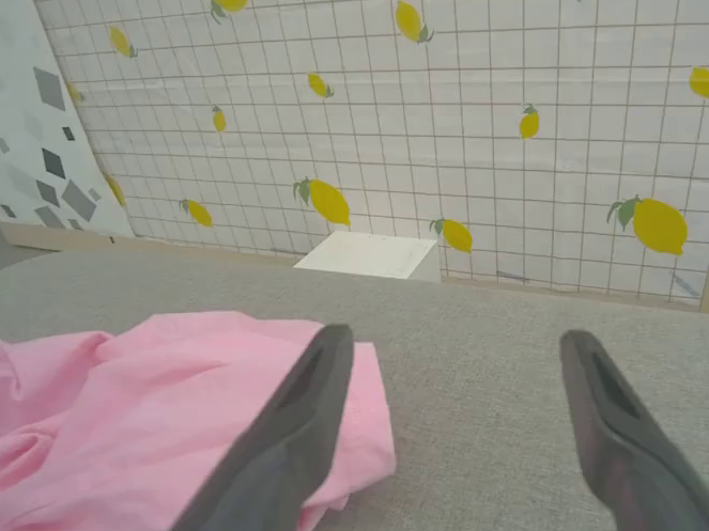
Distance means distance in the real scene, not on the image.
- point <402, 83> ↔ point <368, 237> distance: 29.5cm
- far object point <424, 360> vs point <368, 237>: point <368, 237>
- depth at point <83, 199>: 138.9cm
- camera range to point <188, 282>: 47.6cm
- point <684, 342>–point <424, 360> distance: 16.1cm
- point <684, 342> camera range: 29.4cm
